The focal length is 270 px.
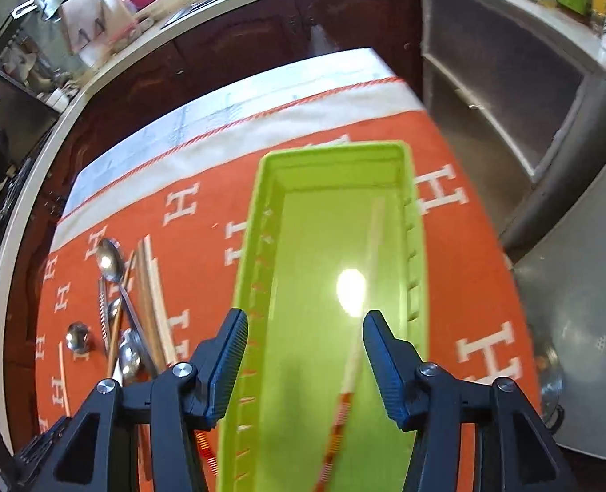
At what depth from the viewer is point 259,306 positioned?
199 millimetres

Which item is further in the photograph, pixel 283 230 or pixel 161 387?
pixel 283 230

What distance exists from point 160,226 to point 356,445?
294mm

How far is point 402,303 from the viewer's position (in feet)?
0.597

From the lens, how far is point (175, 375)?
0.069m

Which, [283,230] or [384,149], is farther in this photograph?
[283,230]

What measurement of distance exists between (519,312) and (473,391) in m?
0.138

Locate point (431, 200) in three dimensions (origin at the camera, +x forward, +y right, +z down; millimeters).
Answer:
(210, 109, -38)

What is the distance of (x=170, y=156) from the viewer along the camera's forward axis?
1.128ft

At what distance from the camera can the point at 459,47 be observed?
0.472 metres

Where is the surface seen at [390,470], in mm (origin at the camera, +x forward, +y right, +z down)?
(132, 60, 154)

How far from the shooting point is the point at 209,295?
22.9 cm

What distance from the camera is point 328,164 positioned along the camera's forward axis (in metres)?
0.218

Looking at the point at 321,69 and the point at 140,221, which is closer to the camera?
the point at 140,221

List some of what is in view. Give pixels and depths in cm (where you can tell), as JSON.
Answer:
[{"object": "green tray", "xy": [417, 266]}, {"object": "steel cabinet", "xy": [515, 102], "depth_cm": 38.0}, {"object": "matching chopstick", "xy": [353, 355], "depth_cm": 17.5}]

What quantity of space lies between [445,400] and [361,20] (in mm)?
923

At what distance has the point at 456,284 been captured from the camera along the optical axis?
17.7cm

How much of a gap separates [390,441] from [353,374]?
5.7cm
